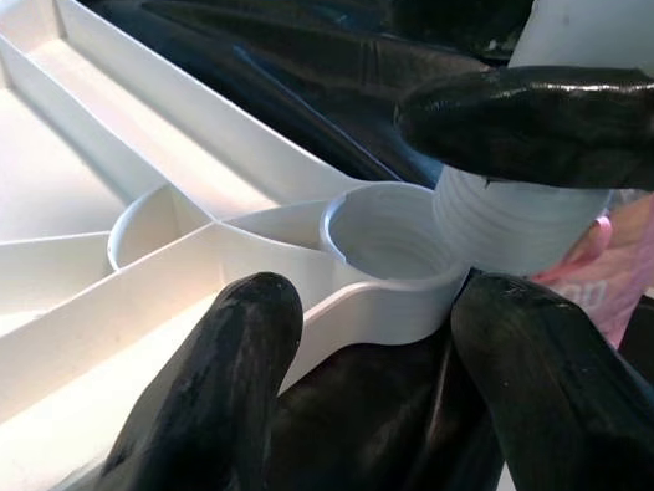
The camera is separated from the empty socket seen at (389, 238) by 18.1 cm.
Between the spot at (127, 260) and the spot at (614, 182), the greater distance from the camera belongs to the spot at (127, 260).
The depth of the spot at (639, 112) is 8.3 cm.
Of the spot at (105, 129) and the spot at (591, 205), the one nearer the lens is the spot at (591, 205).
